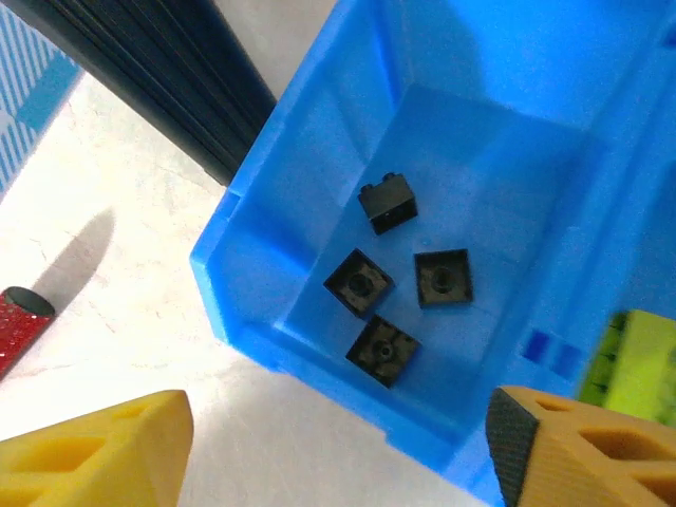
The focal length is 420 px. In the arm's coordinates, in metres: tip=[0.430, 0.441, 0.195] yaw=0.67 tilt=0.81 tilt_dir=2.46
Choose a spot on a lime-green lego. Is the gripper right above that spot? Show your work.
Lime-green lego: pixel (634, 358)
Going straight down, the gripper lands at: (398, 401)
Error right in the image ≈ 0.110 m
Error up in the image ≈ 0.018 m
Image right, in the arm's axes = (cos(yaw), sin(yaw)) = (cos(0.67), sin(0.67)) = (0.784, 0.621)
Image up, in the arm's axes = (-sin(yaw), cos(yaw)) = (-0.621, 0.784)
Move = error right · image right + error up · image up = 0.110 · (0.784, 0.621) + 0.018 · (-0.621, 0.784) = (0.075, 0.082) m
New position = tip + move = (0.430, 0.441) + (0.075, 0.082) = (0.505, 0.523) m
Distance to move = √(0.075² + 0.082²) = 0.111 m
Lined up (within 0.02 m)? 0.111 ≥ 0.02, so no
